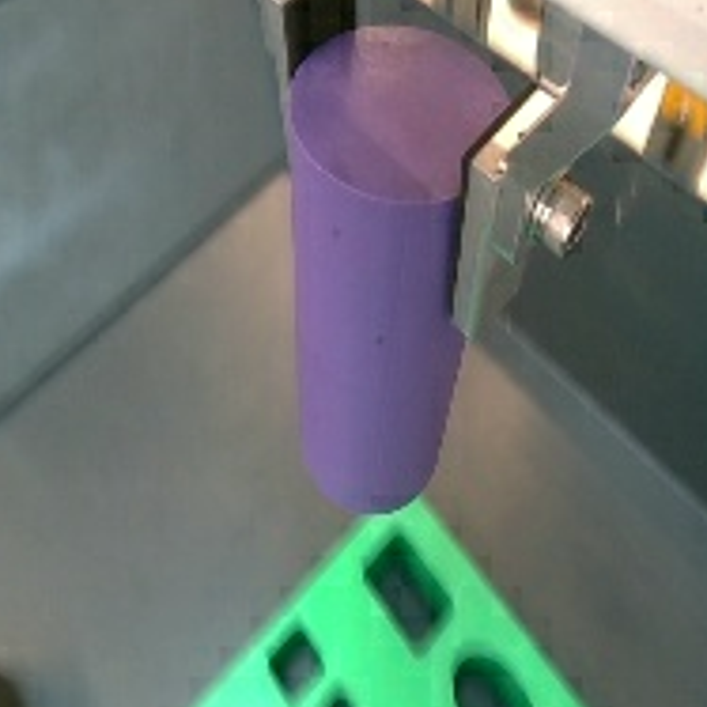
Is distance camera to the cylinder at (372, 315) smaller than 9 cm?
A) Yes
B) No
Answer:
B
